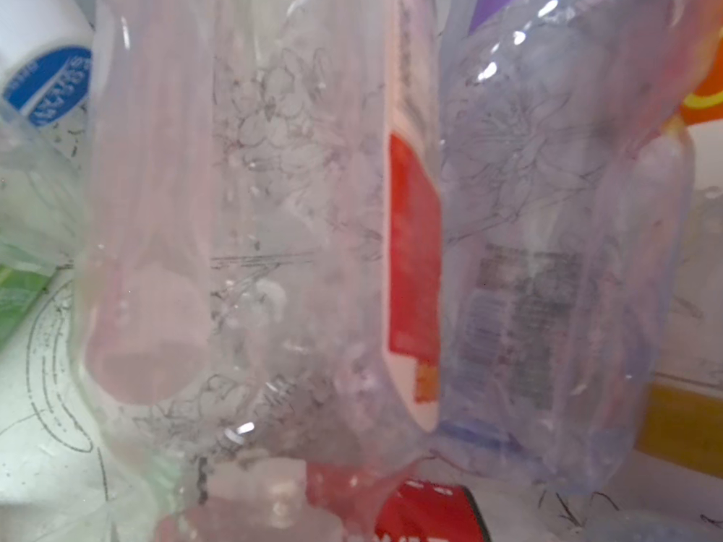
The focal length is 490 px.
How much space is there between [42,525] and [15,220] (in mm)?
83

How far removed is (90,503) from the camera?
12.0 centimetres

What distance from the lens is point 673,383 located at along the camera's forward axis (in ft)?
0.448

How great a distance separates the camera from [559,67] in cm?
12.2

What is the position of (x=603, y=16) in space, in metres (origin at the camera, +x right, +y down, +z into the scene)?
(0.049, -0.049, 0.123)

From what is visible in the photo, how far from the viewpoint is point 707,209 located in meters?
0.135

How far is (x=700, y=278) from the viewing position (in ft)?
0.450

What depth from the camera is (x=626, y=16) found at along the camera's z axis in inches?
4.98

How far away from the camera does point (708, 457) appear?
13.1 centimetres

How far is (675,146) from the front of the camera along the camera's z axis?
0.135 m

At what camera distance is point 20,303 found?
104mm

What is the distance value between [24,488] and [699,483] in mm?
203

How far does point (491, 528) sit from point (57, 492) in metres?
0.113

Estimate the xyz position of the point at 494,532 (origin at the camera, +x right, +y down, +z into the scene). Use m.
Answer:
(0.029, 0.056, 0.115)

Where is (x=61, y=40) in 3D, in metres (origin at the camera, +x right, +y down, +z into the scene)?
(-0.063, -0.045, 0.096)

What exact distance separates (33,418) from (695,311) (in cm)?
17.3
